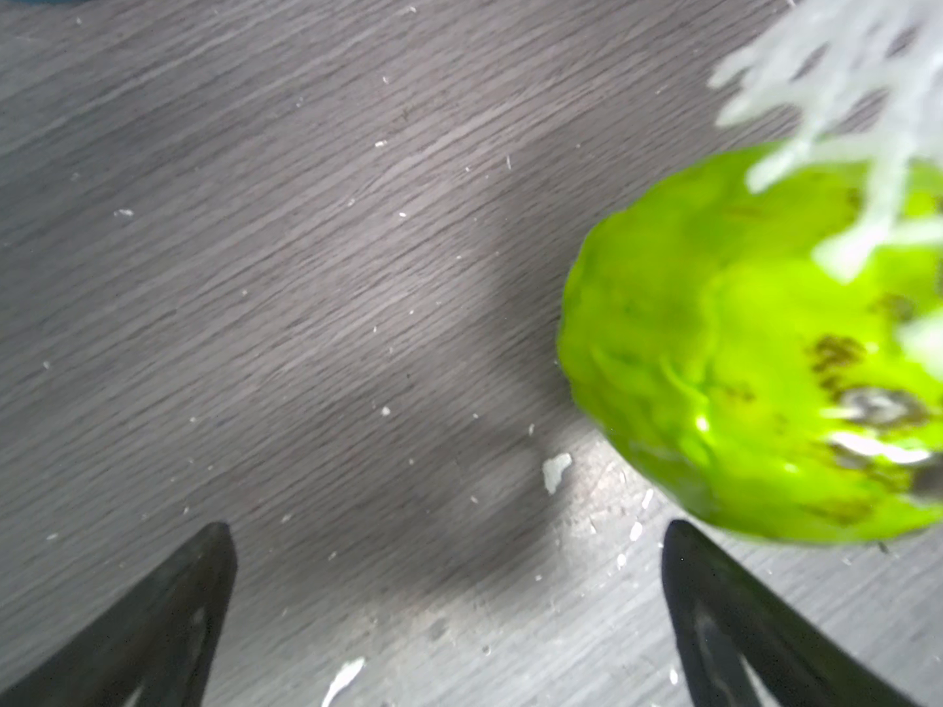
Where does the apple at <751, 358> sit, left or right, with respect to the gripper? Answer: right
